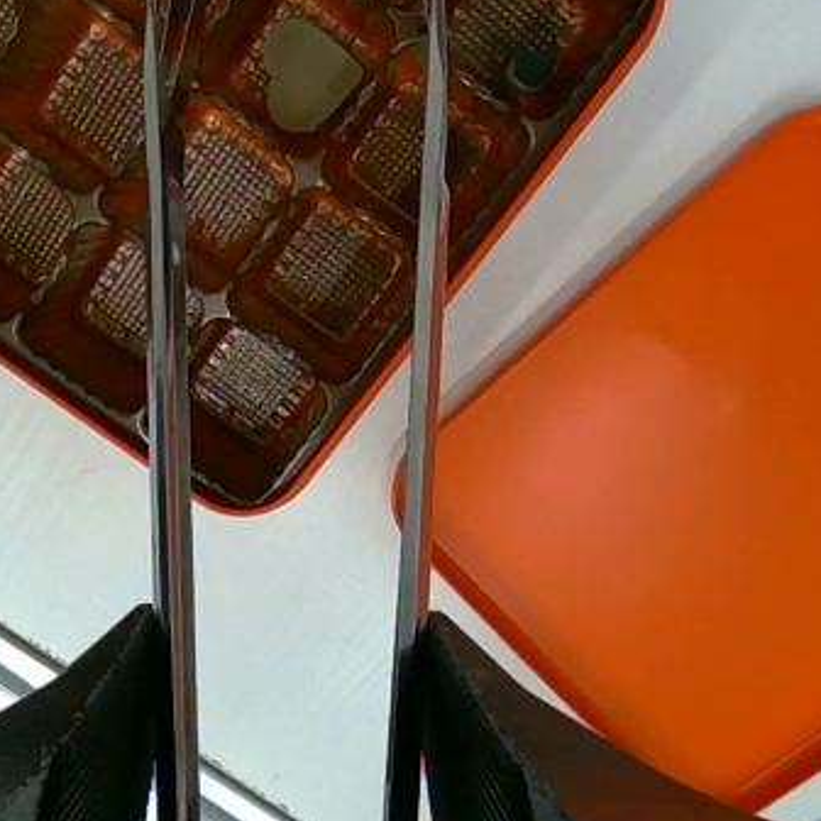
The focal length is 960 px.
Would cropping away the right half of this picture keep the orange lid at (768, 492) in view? no
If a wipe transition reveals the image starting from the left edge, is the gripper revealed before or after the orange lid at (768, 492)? before
